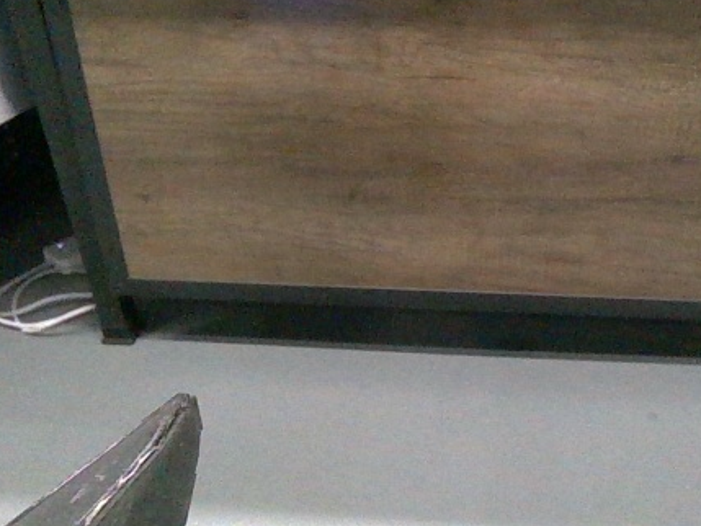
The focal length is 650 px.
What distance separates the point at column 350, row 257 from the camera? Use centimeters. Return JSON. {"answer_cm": 85.3}
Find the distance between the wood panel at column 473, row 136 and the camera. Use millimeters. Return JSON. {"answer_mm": 753}
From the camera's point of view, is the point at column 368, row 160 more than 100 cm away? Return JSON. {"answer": false}
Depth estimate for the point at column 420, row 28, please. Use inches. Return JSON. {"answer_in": 27.6}
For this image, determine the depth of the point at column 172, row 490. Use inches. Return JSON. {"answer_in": 3.6}
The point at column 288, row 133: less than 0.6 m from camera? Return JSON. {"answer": false}
